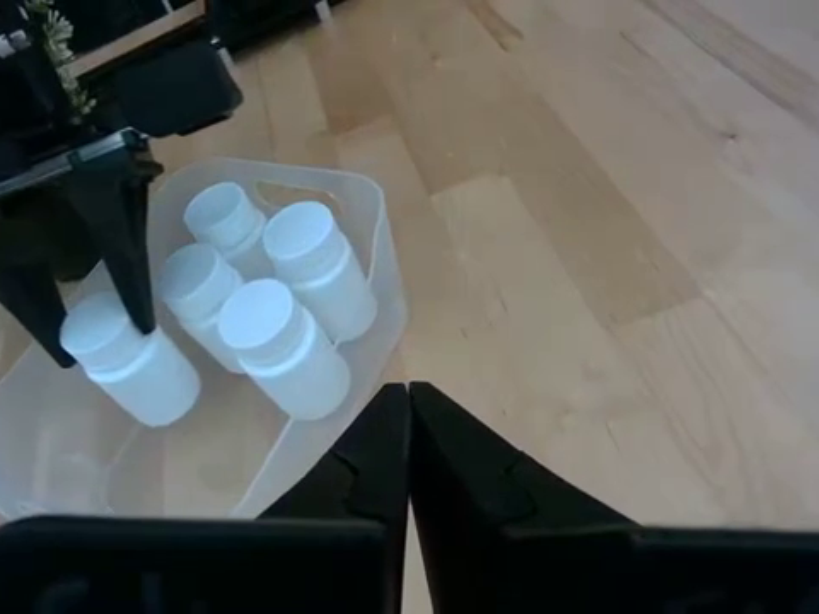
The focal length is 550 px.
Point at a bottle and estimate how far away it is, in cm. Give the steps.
Position in the image: (292, 364)
Edges: (249, 376), (318, 326)
Size in the image = √((318 - 249)² + (376 - 326)²) = 85 px
Real size ≈ 3.8 cm
Depth = focal length × real size / size in the image = 550 × 3.8 / 85 = 24.6 cm
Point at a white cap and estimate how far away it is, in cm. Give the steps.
Position in the image: (198, 282)
Edges: (169, 307), (221, 255)
Size in the image = √((221 - 169)² + (307 - 255)²) = 74 px
Real size ≈ 3.5 cm
Depth = focal length × real size / size in the image = 550 × 3.5 / 74 = 26.0 cm
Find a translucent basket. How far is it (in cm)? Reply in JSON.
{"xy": [57, 457], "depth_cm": 32.6}
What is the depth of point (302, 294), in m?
0.267
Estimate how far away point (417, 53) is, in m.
0.441
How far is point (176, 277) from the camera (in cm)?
27.1
